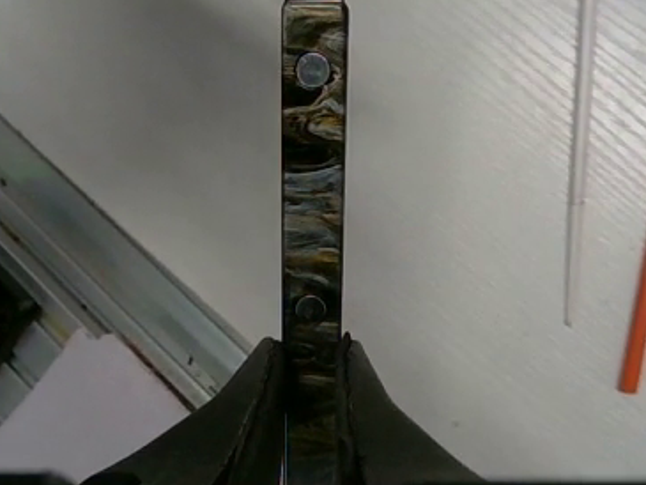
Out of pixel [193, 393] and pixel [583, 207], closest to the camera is pixel [583, 207].
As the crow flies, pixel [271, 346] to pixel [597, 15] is 22.5 centimetres.
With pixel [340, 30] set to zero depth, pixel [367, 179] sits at 18.5 centimetres.
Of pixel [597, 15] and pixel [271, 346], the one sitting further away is pixel [597, 15].
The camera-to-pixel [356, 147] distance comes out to 31.5 centimetres.
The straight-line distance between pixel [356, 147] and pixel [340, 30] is 18.7 centimetres.
